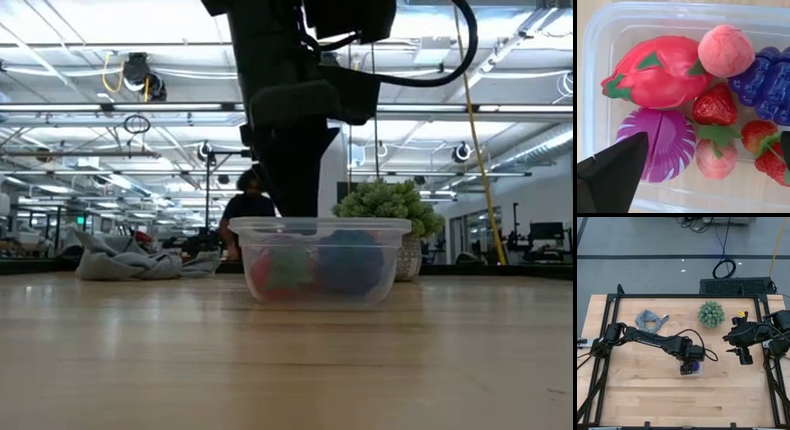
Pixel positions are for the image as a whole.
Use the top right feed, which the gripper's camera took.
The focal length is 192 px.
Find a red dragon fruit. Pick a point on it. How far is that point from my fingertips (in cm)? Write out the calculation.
Where the fingertips would meet: pixel (716, 142), depth ≈ 11.0 cm
Red dragon fruit: pixel (659, 70), depth ≈ 10.7 cm
Ahead = object depth - fingertip depth = 10.7 - 11.0 = -0.3 cm
Right of the fingertips ≈ -3.2 cm
Down from the fingertips ≈ -4.0 cm
Distance = sqrt(ahead^2 + right^2 + down^2) = sqrt((-0.3)^2 + (-3.2)^2 + (-4.0)^2) = 5.1 cm
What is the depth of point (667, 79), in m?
0.11
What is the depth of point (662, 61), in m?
0.11
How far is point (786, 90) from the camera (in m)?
0.10
